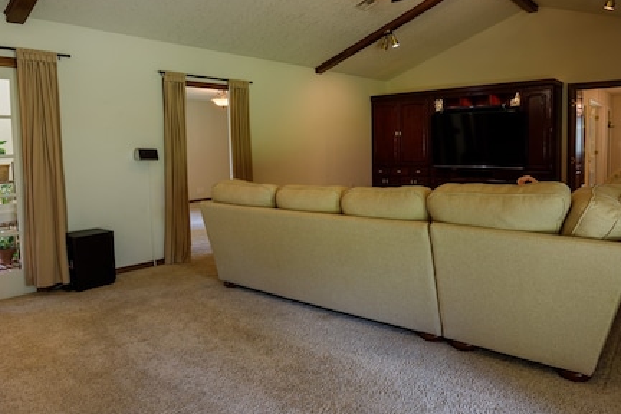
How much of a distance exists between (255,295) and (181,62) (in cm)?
297

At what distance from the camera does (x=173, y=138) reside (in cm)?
516

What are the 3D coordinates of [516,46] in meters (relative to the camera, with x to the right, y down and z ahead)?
(3.23, -2.51, 6.52)

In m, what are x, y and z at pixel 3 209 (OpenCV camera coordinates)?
(-2.72, 0.00, 4.32)

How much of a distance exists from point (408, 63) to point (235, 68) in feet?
10.8

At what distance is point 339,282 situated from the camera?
319 centimetres

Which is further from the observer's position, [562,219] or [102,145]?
[102,145]

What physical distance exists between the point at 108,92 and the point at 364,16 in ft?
10.1

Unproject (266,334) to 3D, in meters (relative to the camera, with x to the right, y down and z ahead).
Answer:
(-0.28, 0.84, 3.13)

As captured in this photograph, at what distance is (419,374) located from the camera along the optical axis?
2.47m

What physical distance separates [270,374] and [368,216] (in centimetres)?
110

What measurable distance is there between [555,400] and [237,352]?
1.79 meters

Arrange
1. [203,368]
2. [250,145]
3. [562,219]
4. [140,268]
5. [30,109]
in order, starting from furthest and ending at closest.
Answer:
[250,145] > [140,268] > [30,109] > [203,368] > [562,219]

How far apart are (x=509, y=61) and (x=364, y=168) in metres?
3.02

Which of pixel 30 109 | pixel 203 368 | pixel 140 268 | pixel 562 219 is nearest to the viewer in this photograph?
pixel 562 219

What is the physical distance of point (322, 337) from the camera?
3.03 m

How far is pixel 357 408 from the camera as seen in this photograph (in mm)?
2203

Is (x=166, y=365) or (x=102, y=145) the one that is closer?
(x=166, y=365)

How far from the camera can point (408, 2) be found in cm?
530

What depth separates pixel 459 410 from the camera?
6.97 ft

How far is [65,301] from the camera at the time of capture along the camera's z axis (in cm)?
412

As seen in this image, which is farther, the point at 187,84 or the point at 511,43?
the point at 511,43

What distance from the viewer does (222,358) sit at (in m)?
2.83
